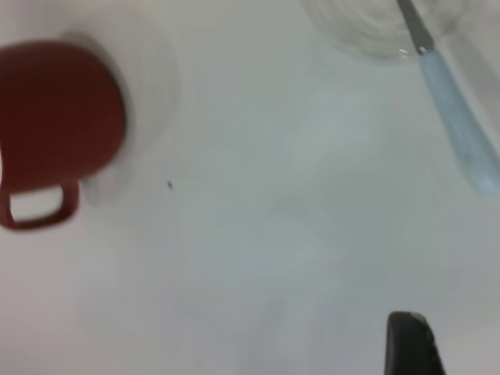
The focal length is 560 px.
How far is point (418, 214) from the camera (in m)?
0.28
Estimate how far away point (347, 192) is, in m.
0.30
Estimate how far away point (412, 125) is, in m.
0.27
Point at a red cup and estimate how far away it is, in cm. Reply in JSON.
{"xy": [62, 120], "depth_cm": 32.6}
